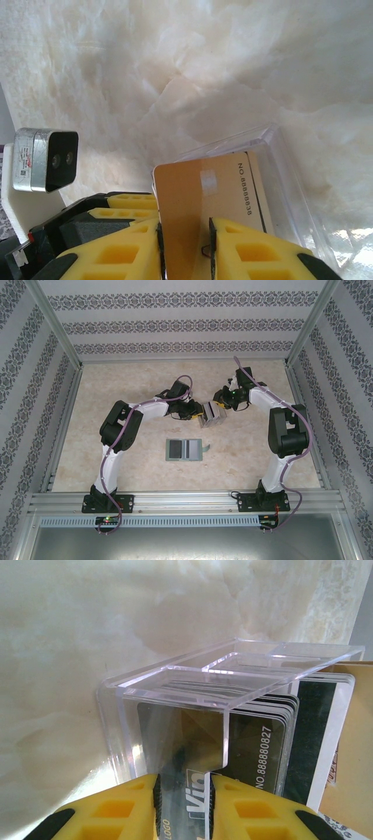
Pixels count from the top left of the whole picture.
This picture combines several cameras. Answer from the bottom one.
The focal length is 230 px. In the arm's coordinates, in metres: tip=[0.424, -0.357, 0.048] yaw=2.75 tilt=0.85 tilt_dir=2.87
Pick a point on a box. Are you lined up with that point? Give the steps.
Box: pixel (175, 677)
Going straight down, the gripper lands at: (184, 785)
Error right in the image: about 0.017 m (as if seen from straight overhead; perspective puts the point's pixel left of the landing spot)
Error up in the image: about 0.038 m
Image right, in the arm's axes = (cos(yaw), sin(yaw)) = (cos(2.75), sin(2.75)) = (-0.924, 0.382)
Image up, in the arm's axes = (-sin(yaw), cos(yaw)) = (-0.382, -0.924)
Move = error right * image right + error up * image up = 0.017 * (-0.924, 0.382) + 0.038 * (-0.382, -0.924) = (-0.030, -0.029) m
Goal = tip + move = (0.424, -0.357) + (-0.030, -0.029) = (0.394, -0.386) m
Length of the move = sqrt((-0.030)^2 + (-0.029)^2) = 0.042 m
Lined up (within 0.02 m)? 0.042 >= 0.02, so no
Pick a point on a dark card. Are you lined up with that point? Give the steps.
Dark card: pixel (256, 741)
Going straight down, the gripper lands at: (184, 785)
Error right in the image: about 0.010 m
Error up in the image: about 0.025 m
Image right, in the arm's axes = (cos(yaw), sin(yaw)) = (cos(2.75), sin(2.75)) = (-0.924, 0.382)
Image up, in the arm's axes = (-sin(yaw), cos(yaw)) = (-0.382, -0.924)
Move = error right * image right + error up * image up = 0.010 * (-0.924, 0.382) + 0.025 * (-0.382, -0.924) = (-0.019, -0.019) m
Goal = tip + move = (0.424, -0.357) + (-0.019, -0.019) = (0.405, -0.376) m
Length of the move = sqrt((-0.019)^2 + (-0.019)^2) = 0.027 m
Lined up (within 0.02 m)? 0.027 >= 0.02, so no
